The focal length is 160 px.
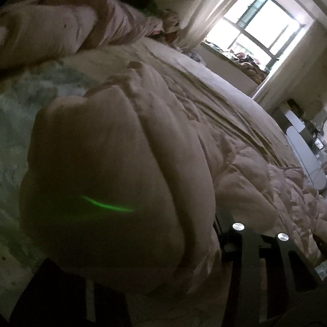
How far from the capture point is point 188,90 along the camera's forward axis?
1.854 feet

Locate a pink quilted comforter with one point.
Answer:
(115, 156)

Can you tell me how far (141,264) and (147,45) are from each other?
1215 millimetres

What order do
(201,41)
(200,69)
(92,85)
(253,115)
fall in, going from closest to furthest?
(92,85) → (253,115) → (200,69) → (201,41)

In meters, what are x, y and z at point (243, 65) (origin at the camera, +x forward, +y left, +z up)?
(1.860, -1.242, 1.582)

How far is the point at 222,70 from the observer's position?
2.017 m

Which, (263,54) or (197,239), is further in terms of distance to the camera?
(263,54)

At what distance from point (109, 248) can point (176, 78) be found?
0.689 metres

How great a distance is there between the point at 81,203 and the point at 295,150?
7.158 feet

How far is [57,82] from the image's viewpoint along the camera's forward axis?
282 mm

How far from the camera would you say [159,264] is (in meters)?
0.058

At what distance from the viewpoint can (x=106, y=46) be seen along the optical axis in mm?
560

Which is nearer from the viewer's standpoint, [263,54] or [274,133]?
[274,133]

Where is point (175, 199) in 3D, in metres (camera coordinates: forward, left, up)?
(0.067, -0.005, -0.016)

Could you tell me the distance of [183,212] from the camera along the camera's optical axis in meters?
0.066

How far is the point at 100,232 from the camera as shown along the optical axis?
0.056m

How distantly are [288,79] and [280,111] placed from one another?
1.967 ft

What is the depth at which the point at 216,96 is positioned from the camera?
26.64 inches
